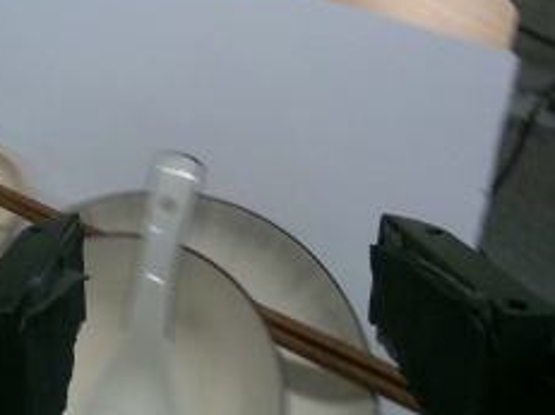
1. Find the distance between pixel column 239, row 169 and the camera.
~30.7 cm.
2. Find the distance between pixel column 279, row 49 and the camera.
~36.5 cm.
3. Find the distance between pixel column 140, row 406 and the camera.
~19.3 cm.
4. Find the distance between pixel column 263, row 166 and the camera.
~31.1 cm.
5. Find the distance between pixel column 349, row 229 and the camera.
~29.7 cm.
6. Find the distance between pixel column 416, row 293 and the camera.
~9.1 cm.
